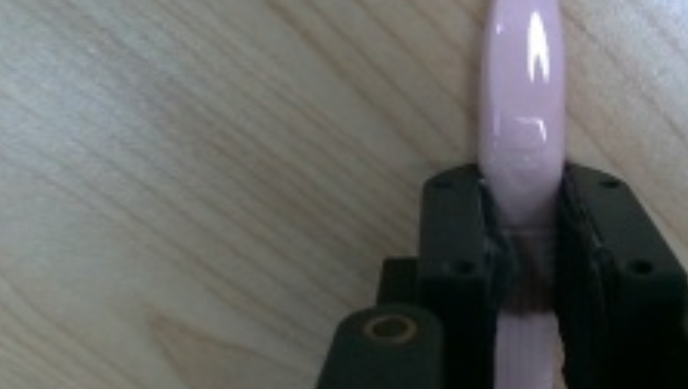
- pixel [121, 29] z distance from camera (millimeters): 112
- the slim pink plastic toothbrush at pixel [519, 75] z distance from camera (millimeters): 85
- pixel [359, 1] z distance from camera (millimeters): 103
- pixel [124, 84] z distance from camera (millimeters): 115
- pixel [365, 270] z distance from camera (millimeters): 115
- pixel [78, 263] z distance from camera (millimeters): 126
